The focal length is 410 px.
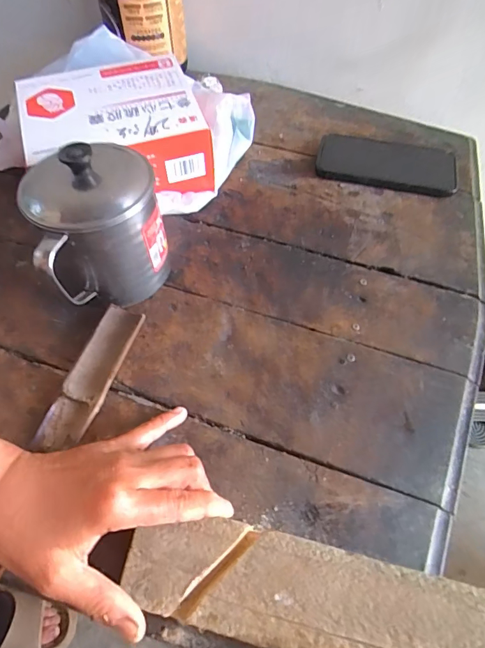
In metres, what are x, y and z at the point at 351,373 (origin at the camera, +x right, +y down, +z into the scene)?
(0.095, 0.043, 0.357)

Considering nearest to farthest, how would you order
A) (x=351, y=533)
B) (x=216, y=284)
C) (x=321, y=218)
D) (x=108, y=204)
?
(x=351, y=533)
(x=108, y=204)
(x=216, y=284)
(x=321, y=218)

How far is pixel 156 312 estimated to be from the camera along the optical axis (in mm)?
396

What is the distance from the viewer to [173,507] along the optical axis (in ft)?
0.813

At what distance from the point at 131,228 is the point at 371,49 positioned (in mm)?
462

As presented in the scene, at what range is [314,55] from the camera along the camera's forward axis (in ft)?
1.904

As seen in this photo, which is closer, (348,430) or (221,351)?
(348,430)

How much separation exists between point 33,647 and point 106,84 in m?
0.928

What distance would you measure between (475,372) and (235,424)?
0.708ft

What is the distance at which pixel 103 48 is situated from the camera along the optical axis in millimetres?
487

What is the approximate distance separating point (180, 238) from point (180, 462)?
0.258m

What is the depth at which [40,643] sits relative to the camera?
29.45 inches

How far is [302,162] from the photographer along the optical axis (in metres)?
0.511

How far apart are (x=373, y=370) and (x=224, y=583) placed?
203 millimetres

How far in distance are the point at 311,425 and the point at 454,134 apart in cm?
45.8

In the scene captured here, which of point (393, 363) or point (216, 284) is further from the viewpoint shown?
point (216, 284)

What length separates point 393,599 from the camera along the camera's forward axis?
0.236m

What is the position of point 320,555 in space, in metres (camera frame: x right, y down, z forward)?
(0.047, 0.140, 0.249)

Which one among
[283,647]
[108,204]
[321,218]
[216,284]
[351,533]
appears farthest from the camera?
[321,218]

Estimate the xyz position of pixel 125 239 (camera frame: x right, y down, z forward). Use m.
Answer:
(-0.096, -0.068, 0.335)

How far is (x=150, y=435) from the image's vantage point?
0.309 meters

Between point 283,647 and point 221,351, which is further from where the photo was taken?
point 221,351

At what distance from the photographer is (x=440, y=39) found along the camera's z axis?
0.530 meters
